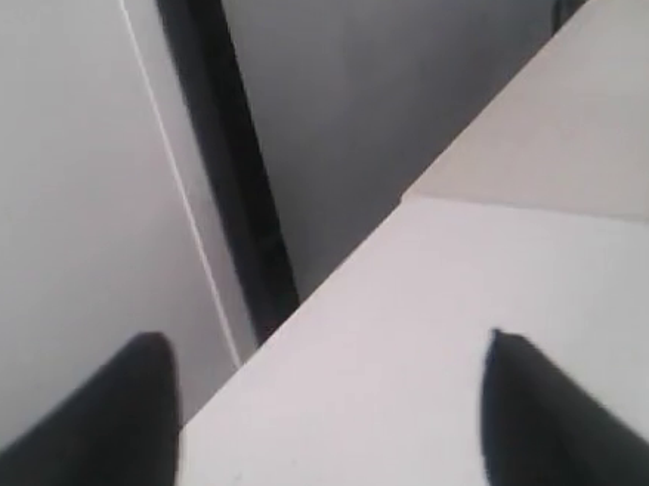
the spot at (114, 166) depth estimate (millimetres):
952
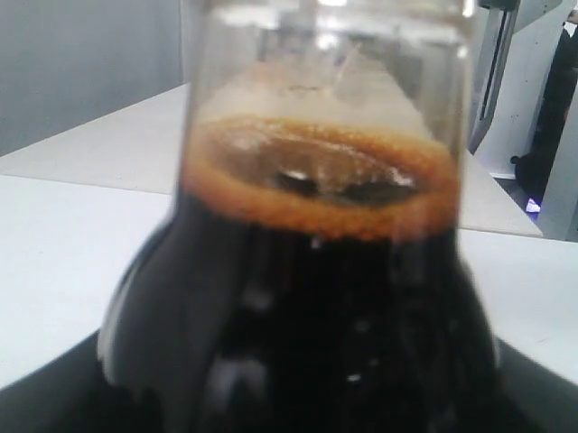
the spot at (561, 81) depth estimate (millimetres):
2357
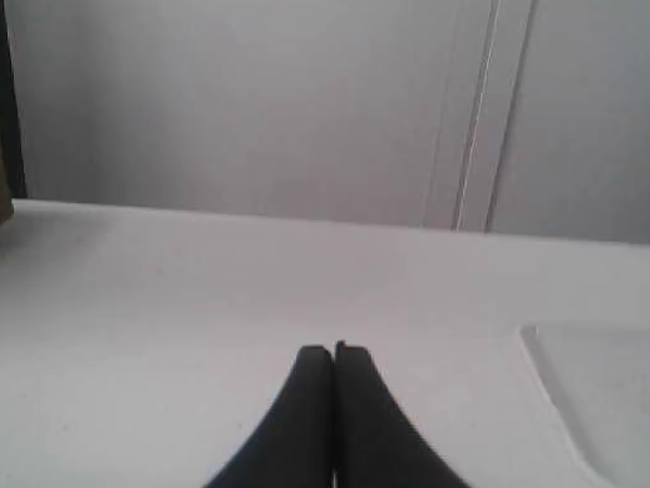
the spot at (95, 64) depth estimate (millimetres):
1016
